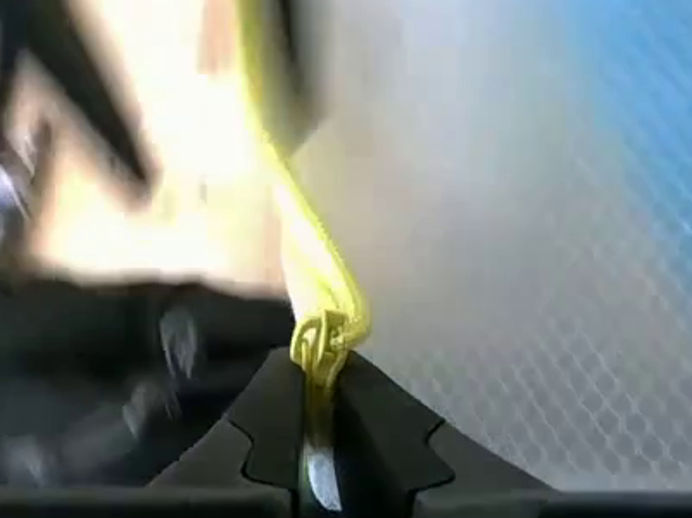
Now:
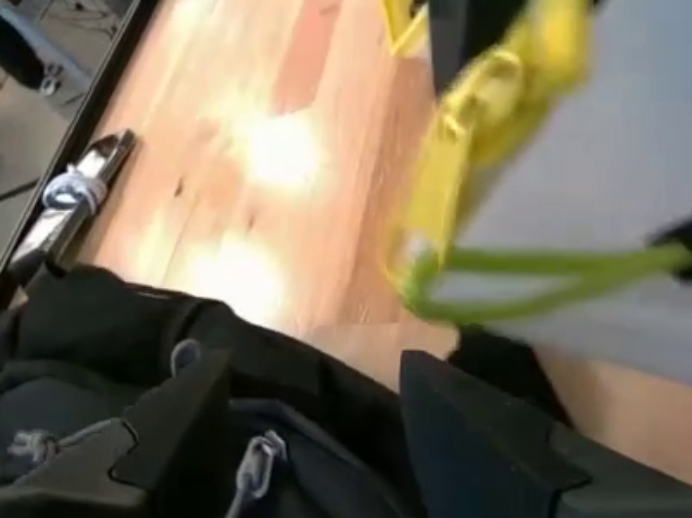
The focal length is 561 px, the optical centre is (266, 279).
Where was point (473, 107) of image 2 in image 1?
moved
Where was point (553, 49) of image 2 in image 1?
moved
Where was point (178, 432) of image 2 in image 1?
on the gripper
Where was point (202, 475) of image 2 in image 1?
on the gripper
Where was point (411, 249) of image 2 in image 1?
moved
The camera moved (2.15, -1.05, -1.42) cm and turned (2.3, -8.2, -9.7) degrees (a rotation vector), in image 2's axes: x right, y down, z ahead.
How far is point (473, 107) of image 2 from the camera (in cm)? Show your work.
Match in image 1: it moved, so can't triangulate
Depth: about 8.5 cm
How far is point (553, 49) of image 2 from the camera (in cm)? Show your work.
Match in image 1: it moved, so can't triangulate
Depth: about 7.9 cm
